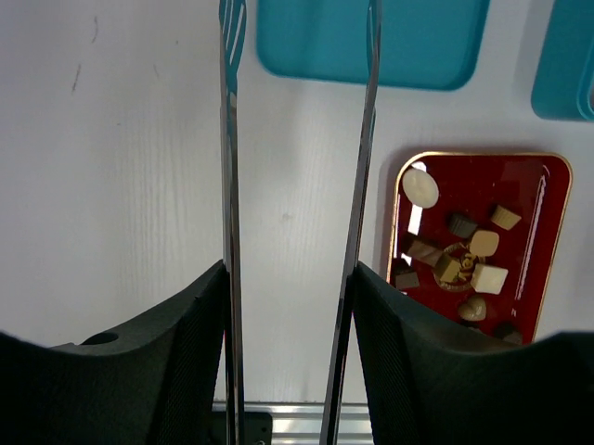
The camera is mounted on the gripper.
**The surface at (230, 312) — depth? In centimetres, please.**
13.5 centimetres

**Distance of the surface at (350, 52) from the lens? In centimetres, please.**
30.2 centimetres

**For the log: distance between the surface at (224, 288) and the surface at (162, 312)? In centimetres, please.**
3.4 centimetres

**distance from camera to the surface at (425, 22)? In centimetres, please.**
29.9 centimetres

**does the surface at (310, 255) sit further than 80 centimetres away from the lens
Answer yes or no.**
No

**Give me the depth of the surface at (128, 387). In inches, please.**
2.2 inches

